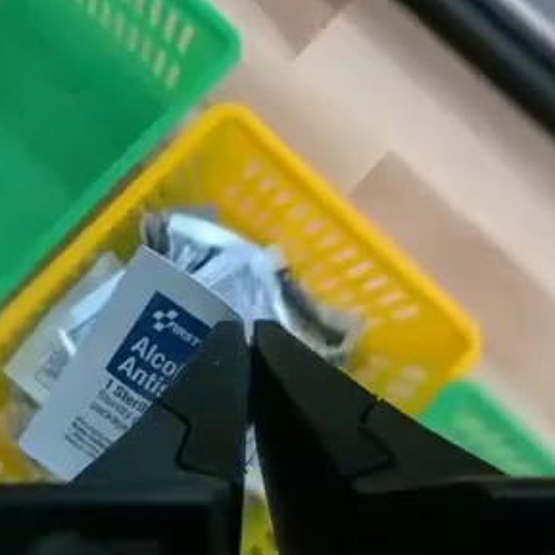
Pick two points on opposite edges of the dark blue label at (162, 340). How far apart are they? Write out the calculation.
Physical size ≈ 2.0 cm
Opposite edges: (130, 388), (183, 310)
Size in the image = sqrt((183 - 130)^2 + (388 - 310)^2) = 94 px
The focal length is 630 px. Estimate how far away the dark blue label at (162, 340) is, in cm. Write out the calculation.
Distance from the camera = focal length * physical size / size in the image = 630 * 2.0 / 94 = 13.4 cm
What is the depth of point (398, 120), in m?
0.27
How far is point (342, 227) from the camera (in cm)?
20.2
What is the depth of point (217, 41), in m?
0.20
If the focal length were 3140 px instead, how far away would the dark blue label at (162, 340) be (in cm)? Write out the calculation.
Distance from the camera = focal length * physical size / size in the image = 3140 * 2.0 / 94 = 66.8 cm
